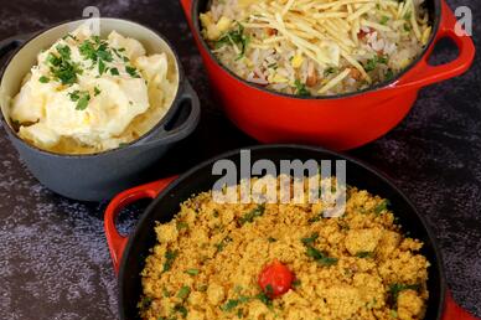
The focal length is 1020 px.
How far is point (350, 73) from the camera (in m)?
0.72
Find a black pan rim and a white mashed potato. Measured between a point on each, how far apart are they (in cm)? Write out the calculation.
Black pan rim: at (306, 149), depth ≈ 69.5 cm
White mashed potato: at (93, 93), depth ≈ 68.6 cm
Offset in the image plane ≈ 14.8 cm
Depth offset = 69.5 - 68.6 = 0.9 cm
Total distance = √(offset in the image plane² + depth offset²) = √(14.8² + 0.9²) = 14.8 cm
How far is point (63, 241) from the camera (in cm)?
74.1
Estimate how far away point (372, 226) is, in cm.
68.1
